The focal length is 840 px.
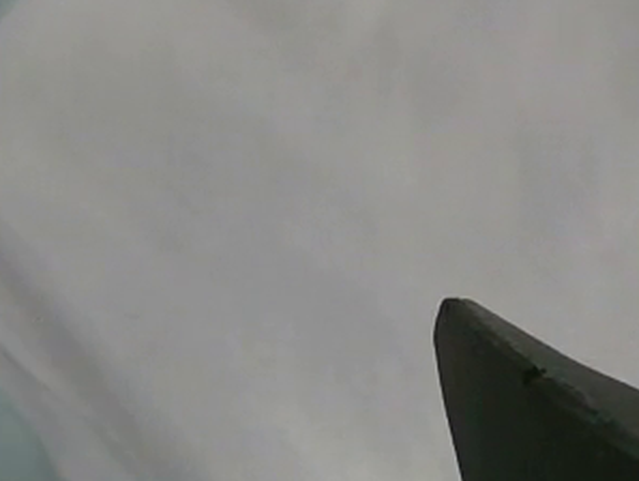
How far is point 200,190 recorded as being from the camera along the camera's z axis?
26.7cm

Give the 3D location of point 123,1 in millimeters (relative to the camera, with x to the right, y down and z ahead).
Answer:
(-64, -78, 268)

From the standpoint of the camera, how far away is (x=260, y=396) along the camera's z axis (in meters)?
0.265

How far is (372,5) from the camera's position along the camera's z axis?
0.265 metres

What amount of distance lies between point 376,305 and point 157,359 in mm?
72

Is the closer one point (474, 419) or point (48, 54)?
point (474, 419)

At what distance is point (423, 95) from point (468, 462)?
0.148 metres

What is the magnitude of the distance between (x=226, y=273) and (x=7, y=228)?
0.076 meters

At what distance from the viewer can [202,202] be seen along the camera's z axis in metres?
0.267

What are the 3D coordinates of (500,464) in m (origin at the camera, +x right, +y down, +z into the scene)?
(0.025, 0.032, 0.123)

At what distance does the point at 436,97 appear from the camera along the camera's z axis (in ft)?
0.864

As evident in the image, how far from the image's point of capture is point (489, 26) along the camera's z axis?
26.3 cm

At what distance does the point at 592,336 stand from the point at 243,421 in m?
0.109

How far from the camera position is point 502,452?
0.122 meters

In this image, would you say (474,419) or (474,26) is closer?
(474,419)

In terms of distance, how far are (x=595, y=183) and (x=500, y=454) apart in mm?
158

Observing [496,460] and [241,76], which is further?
[241,76]

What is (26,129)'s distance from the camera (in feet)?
0.883

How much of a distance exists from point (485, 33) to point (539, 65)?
0.74 inches

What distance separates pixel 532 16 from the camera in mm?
262

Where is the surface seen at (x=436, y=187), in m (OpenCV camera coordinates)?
(0.035, -0.016, 0.263)
